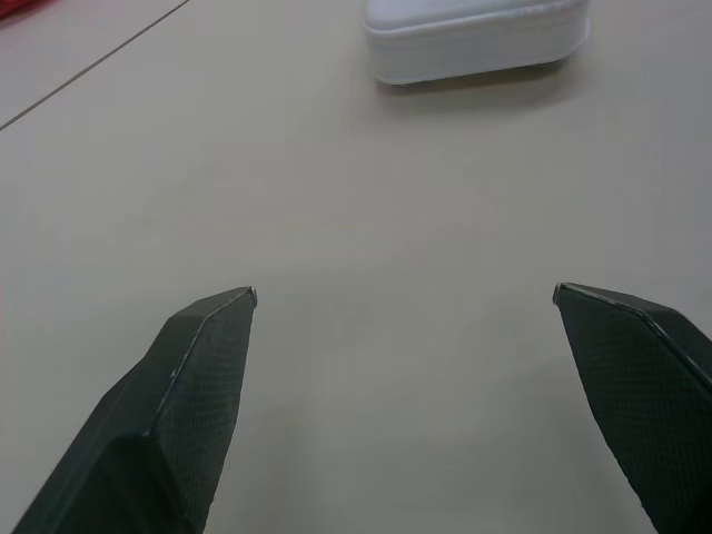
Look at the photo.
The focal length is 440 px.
Guess how far the surface at column 308, row 425 is from the lens.
a: 10.7 cm
b: 5.9 cm
c: 19.5 cm
-> a: 10.7 cm
I want the depth gap: how far behind the surface at column 234, row 361 is the surface at column 535, row 37?
a: 4.4 cm
b: 6.5 cm
c: 9.6 cm
-> b: 6.5 cm
Estimate the distance from the camera to the surface at column 164, row 337.
a: 2.2 cm
b: 6.9 cm
c: 4.7 cm
d: 3.2 cm
-> b: 6.9 cm
Could you estimate how far the surface at column 685, row 332 is from the camera?
a: 6.7 cm
b: 3.6 cm
c: 1.9 cm
-> a: 6.7 cm
If I'm looking through this camera, how far away is the surface at column 679, row 446?
a: 6.4 cm
b: 10.5 cm
-> a: 6.4 cm
Tell me the distance between the camera and the surface at column 628, row 330.
a: 5.0 cm
b: 7.4 cm
-> b: 7.4 cm
Estimate the true distance between the surface at column 234, row 361 and the surface at column 535, row 37.
a: 14.7 cm
b: 6.1 cm
c: 9.5 cm
-> a: 14.7 cm
